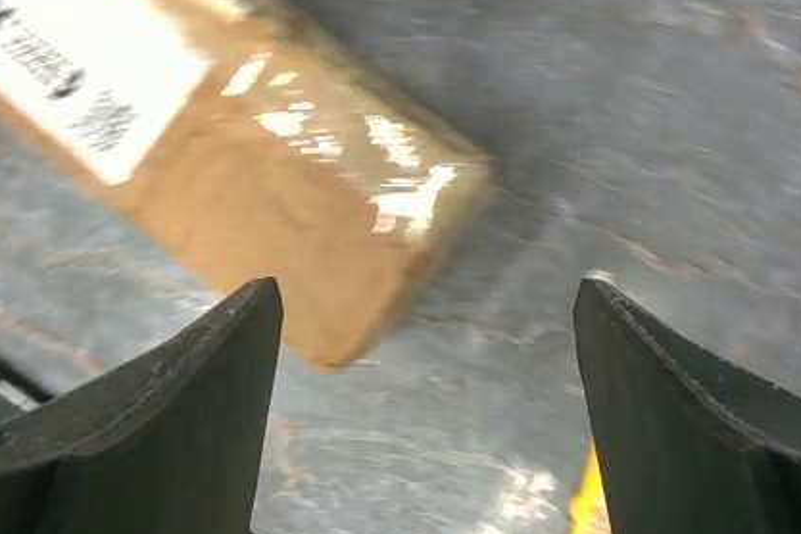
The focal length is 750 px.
Input: How far does the TCP still need to travel forward to reach the level of the label at (68, 45), in centimeters? Number only.
Output: 9.4
Input: You're trying to reach the box at (120, 45). Move left or right?
Output: left
Input: the depth at the box at (120, 45), in centimeters? Number only.
Output: 21.6
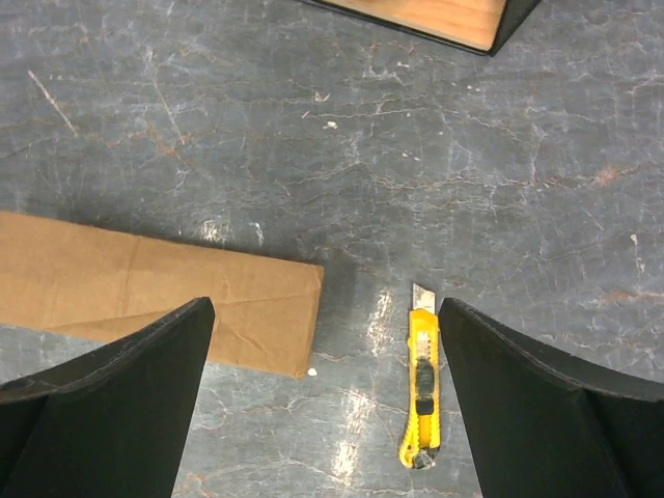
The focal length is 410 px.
Input: How far does the TCP still need to travel forward to reach the level of the yellow utility knife at (420, 445), in centimeters? Number only.
Output: 0.9
Input: You're trying to reach the yellow utility knife at (420, 445). Move left or right?
Output: right
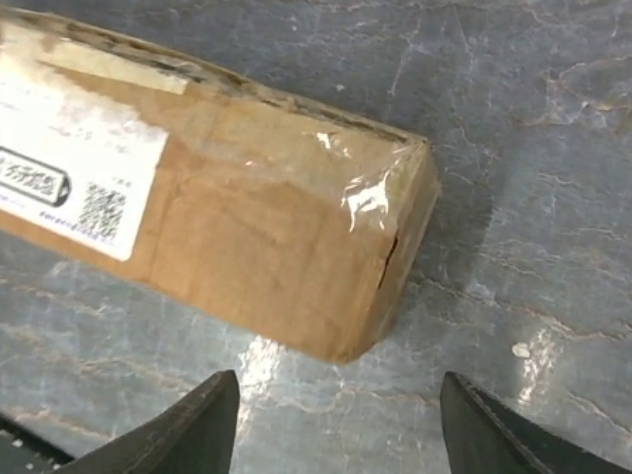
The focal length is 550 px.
Input: How far does the TCP still need to travel forward to reach the level of the box at (263, 206), in centimeters? Number only.
Output: 5.6
Input: You're trying to reach the box at (263, 206). Move left or right?
Output: left
